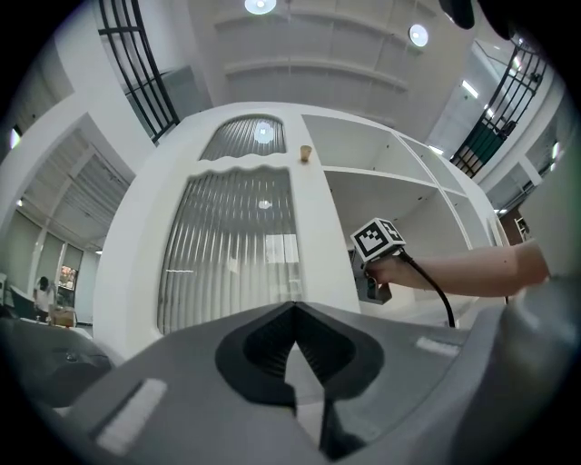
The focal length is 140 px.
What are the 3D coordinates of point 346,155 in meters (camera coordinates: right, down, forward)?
(0.232, -0.334, 0.518)

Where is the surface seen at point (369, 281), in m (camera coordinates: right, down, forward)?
(0.157, 0.098, 0.251)

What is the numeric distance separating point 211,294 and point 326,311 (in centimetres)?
12.4

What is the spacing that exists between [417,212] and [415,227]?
5.4cm

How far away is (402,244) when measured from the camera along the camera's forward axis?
231 millimetres

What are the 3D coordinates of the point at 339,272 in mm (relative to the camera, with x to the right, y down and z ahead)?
(53, 42, 144)

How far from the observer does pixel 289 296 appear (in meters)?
0.138

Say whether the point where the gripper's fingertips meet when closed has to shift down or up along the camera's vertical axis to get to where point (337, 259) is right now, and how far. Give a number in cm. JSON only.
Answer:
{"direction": "up", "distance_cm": 2.5}

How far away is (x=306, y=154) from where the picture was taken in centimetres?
21.3

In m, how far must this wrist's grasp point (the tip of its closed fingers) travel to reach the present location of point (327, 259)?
0.057

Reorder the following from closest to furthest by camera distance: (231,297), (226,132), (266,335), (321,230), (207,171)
(266,335)
(231,297)
(321,230)
(207,171)
(226,132)

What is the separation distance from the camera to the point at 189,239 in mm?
157

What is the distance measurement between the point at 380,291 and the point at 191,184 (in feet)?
1.365

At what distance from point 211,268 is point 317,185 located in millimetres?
183

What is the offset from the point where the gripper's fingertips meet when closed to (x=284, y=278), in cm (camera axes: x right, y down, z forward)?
(-1.6, -0.5, 3.6)

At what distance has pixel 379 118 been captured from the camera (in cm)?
243.8

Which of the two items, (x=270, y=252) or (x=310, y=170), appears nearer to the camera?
(x=270, y=252)

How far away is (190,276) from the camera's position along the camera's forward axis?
5.42 inches

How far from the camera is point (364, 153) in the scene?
507mm

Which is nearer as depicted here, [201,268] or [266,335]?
[266,335]

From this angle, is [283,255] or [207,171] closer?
[283,255]

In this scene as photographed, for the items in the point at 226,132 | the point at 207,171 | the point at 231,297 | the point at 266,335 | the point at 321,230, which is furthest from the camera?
the point at 226,132

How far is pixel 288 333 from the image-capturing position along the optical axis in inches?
3.68

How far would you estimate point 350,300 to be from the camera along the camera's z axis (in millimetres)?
131

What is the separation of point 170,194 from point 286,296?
0.237 meters

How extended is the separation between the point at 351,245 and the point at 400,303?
269 millimetres

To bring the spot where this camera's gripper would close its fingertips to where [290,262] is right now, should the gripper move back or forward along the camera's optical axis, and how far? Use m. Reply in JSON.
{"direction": "forward", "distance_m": 0.044}
